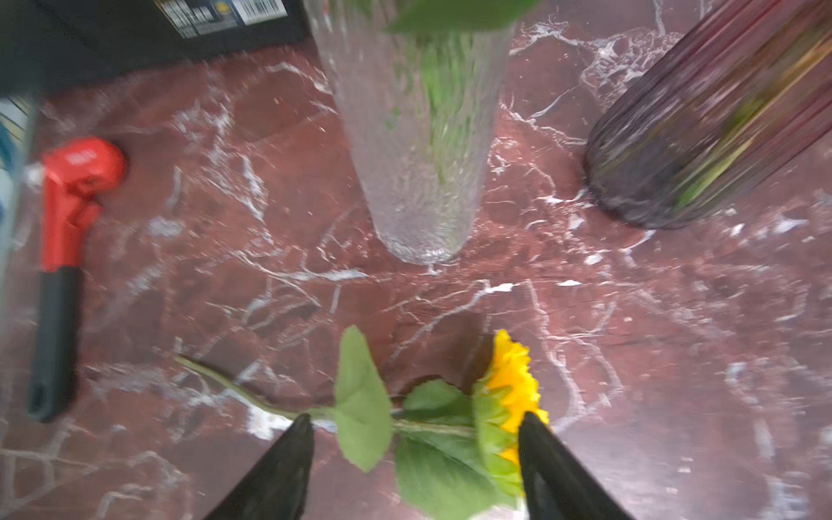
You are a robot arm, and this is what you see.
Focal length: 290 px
EE-frame vertical error the vase @ (x=414, y=87) = up by 3.6 inches
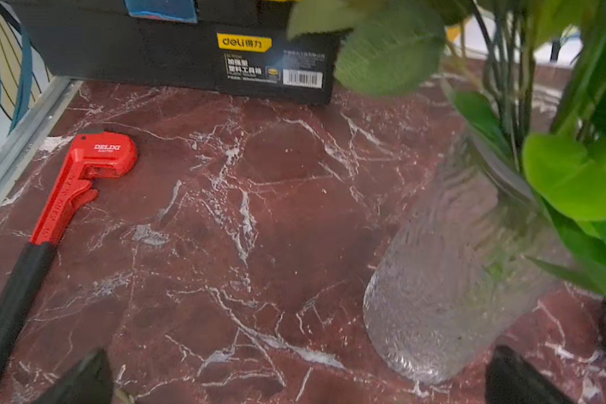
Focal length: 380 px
EE-frame vertical error the leaf @ (x=391, y=51) = up by 2.2 inches
